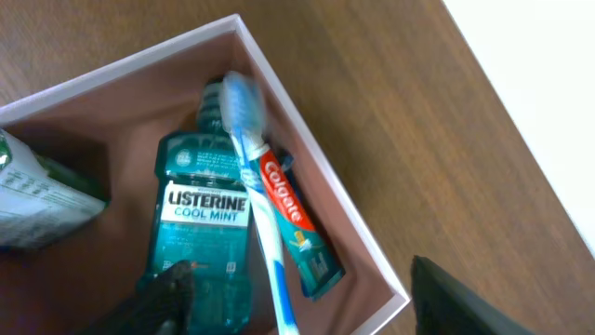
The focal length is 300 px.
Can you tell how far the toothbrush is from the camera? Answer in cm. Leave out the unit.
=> 18.3
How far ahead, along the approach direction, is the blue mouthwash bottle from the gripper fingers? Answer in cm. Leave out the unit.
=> 9.8
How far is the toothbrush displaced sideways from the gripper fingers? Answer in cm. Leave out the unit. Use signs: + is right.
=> -3.2
